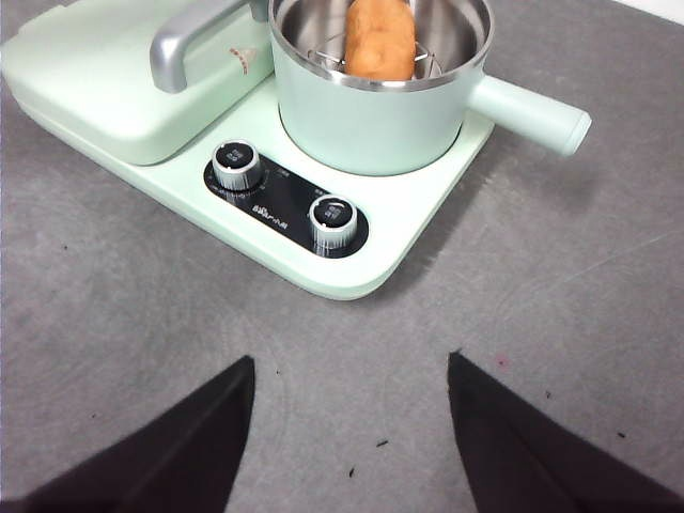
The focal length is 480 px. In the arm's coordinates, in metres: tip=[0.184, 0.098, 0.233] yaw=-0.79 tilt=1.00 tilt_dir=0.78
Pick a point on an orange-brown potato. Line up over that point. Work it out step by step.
Orange-brown potato: at (381, 26)
Spot straight below the gripper: (346, 508)
Offset right in the picture ≈ 0.020 m
Offset up in the picture ≈ 0.276 m
Picture right, in the arm's axes = (cos(yaw), sin(yaw)) = (cos(-0.79), sin(-0.79)) = (0.704, -0.710)
Picture up, in the arm's axes = (-sin(yaw), cos(yaw)) = (0.710, 0.704)
Move = offset right × picture right + offset up × picture up = 0.020 × (0.704, -0.710) + 0.276 × (0.710, 0.704) = (0.210, 0.180) m
New position = tip + move = (0.184, 0.098) + (0.210, 0.180) = (0.394, 0.278) m
Length of the move = √(0.210² + 0.180²) = 0.277 m
Lined up before moving (within 0.02 m)? 0.277 ≥ 0.02, so no
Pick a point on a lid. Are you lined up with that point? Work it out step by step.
Lid: at (77, 68)
Spot straight below the gripper: (346, 508)
Offset right in the picture ≈ -0.206 m
Offset up in the picture ≈ 0.278 m
Picture right, in the arm's axes = (cos(yaw), sin(yaw)) = (cos(-0.79), sin(-0.79)) = (0.704, -0.710)
Picture up, in the arm's axes = (-sin(yaw), cos(yaw)) = (0.710, 0.704)
Move = offset right × picture right + offset up × picture up = -0.206 × (0.704, -0.710) + 0.278 × (0.710, 0.704) = (0.052, 0.342) m
New position = tip + move = (0.184, 0.098) + (0.052, 0.342) = (0.236, 0.440) m
Length of the move = √(0.052² + 0.342²) = 0.346 m
Lined up (within 0.02 m)? 0.346 ≥ 0.02, so no
